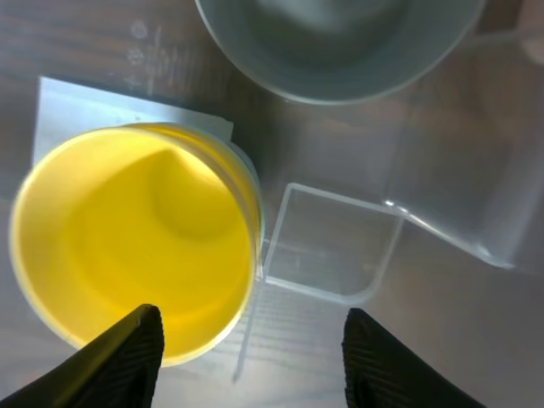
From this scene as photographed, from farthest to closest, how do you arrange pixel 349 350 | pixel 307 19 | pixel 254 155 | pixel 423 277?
1. pixel 423 277
2. pixel 254 155
3. pixel 307 19
4. pixel 349 350

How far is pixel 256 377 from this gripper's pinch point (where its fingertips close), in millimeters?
202

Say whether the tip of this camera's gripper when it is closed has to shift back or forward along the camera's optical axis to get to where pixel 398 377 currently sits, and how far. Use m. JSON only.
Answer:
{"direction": "back", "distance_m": 0.025}

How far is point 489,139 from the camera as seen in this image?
0.230 meters

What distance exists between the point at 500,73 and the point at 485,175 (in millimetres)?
60

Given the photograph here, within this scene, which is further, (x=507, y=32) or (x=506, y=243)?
(x=506, y=243)

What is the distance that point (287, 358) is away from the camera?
0.881ft

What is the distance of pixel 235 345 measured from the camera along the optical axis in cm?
26.6

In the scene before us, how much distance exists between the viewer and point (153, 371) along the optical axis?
0.266 feet

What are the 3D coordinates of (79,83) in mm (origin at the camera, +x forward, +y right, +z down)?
(218, -119, -75)

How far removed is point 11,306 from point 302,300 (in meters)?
0.213

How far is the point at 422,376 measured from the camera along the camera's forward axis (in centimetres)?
6.6

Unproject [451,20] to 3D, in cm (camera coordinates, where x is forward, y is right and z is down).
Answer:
(15.7, 7.5, -7.7)

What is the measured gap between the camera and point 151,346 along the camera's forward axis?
7.9 cm

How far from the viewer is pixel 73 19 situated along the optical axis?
8.23 inches

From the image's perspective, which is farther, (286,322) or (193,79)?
(286,322)

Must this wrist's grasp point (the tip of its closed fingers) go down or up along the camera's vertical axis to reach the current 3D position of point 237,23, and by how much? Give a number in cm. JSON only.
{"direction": "up", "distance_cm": 12.2}

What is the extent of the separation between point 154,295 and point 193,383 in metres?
0.144

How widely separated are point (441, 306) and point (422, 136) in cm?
11.7

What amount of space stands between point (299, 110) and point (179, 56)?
0.079 meters

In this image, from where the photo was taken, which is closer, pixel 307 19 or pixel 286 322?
pixel 307 19

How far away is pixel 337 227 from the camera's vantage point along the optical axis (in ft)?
0.796

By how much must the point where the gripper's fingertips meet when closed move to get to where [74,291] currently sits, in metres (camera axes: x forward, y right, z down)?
(0.053, -0.076, 0.002)

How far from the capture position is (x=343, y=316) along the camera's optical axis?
0.852 feet

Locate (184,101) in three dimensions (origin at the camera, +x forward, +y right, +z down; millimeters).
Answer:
(221, -54, -63)

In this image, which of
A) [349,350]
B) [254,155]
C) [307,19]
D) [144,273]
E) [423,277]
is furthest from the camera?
[423,277]
